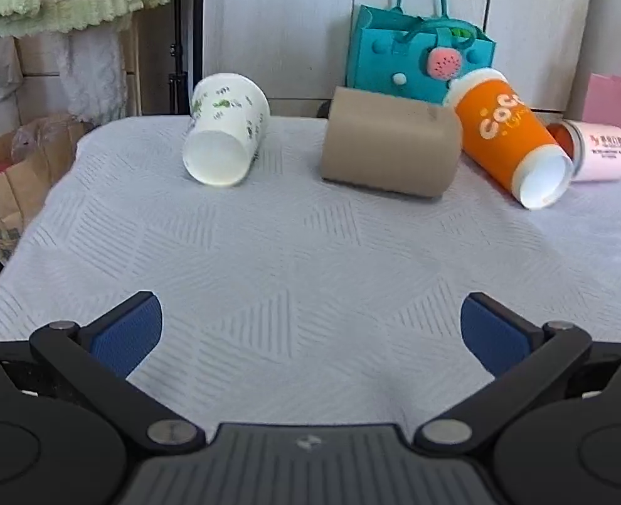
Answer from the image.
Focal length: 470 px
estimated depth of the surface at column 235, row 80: 0.38 meters
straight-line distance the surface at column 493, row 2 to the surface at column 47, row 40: 1.17 meters
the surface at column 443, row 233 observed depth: 0.34 meters
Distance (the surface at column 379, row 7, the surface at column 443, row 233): 0.84 meters
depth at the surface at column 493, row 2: 0.99 meters
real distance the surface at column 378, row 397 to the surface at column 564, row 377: 0.15 meters
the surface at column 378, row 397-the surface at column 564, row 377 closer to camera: the surface at column 564, row 377
